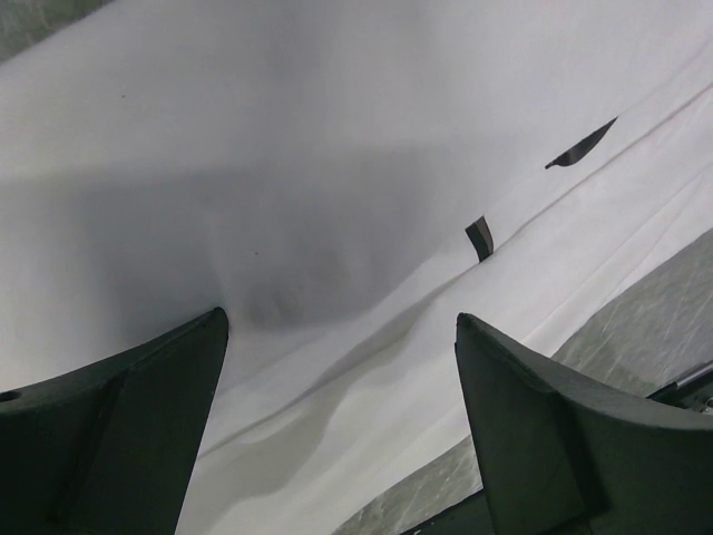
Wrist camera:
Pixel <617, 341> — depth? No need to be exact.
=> 0.32 m
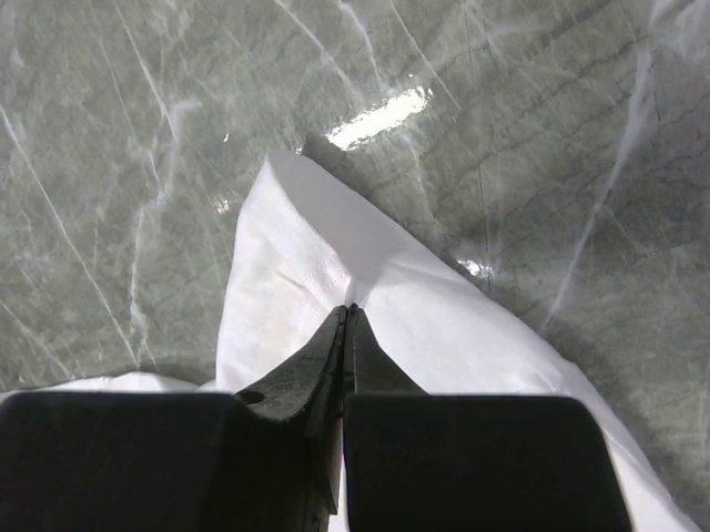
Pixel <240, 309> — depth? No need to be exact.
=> 0.20 m
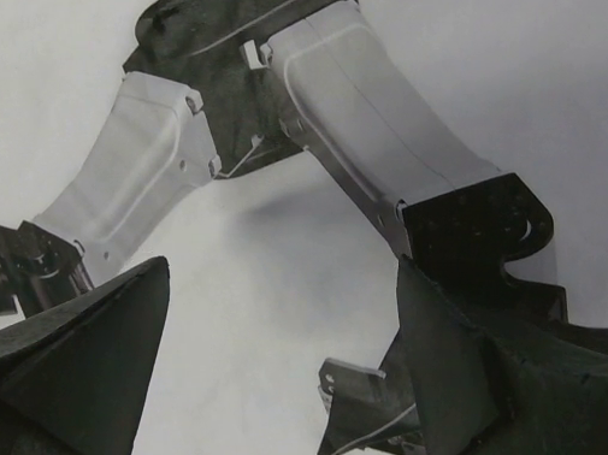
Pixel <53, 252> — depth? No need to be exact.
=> 0.21 m
